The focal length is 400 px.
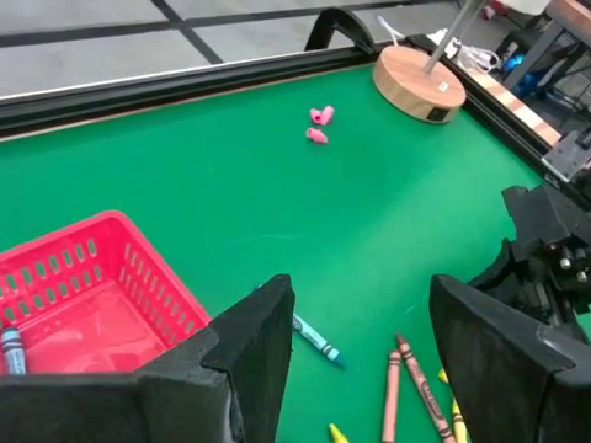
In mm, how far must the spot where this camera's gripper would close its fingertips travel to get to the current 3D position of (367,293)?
242

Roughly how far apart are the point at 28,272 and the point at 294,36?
1.96 metres

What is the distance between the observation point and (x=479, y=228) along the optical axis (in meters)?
0.44

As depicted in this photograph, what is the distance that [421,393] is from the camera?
29.9cm

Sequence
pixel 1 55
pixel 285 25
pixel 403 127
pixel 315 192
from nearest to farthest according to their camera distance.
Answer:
pixel 315 192 → pixel 403 127 → pixel 1 55 → pixel 285 25

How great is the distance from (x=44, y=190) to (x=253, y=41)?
168.3 cm

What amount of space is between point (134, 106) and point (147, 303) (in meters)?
0.20

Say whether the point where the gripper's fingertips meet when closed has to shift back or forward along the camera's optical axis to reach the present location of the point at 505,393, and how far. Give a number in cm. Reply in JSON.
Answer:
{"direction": "back", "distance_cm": 4.1}

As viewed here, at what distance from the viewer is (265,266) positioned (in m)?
0.33

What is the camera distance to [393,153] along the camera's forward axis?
0.47 metres

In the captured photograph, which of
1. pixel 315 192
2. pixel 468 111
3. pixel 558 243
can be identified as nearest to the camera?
pixel 558 243

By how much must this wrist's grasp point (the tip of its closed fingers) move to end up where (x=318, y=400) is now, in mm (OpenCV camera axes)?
(-2, 105, 167)

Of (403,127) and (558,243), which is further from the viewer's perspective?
(403,127)

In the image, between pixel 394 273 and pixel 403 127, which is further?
pixel 403 127

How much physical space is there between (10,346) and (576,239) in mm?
355

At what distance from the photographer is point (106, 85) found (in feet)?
1.20

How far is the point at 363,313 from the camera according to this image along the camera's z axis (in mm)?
329

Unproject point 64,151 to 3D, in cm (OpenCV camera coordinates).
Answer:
(-18.4, -5.6, 33.2)

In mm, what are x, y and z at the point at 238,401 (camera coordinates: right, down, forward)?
(-9, 28, 62)

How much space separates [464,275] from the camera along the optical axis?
0.39 metres

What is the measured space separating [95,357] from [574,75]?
2.67 meters

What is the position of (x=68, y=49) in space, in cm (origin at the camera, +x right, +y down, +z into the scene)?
(-77.6, -59.0, 142.3)

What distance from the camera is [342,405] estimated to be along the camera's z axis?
278 millimetres

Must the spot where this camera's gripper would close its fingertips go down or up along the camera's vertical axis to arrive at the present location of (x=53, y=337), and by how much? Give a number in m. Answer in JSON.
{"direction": "down", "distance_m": 0.050}

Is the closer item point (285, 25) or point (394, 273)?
point (394, 273)

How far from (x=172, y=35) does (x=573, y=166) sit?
1570 millimetres

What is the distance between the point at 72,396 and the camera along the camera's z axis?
36 mm
